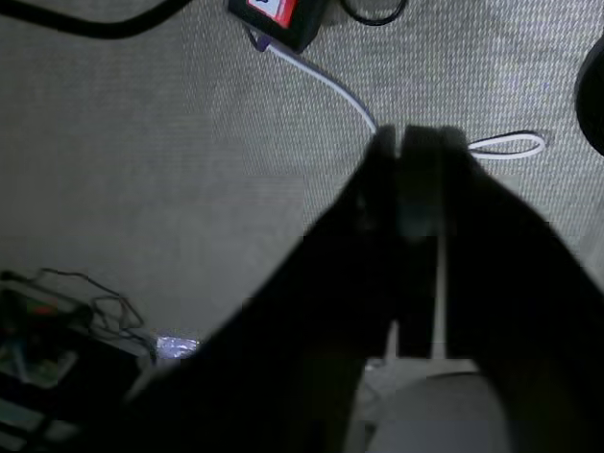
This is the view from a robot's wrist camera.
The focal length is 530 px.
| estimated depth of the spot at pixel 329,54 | 57 cm |
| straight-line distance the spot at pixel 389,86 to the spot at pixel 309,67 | 9 cm |
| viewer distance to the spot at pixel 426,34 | 51 cm |
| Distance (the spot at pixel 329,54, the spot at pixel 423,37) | 11 cm |
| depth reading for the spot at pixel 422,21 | 50 cm |
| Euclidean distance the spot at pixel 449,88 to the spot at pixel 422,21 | 8 cm |
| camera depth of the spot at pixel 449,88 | 54 cm |
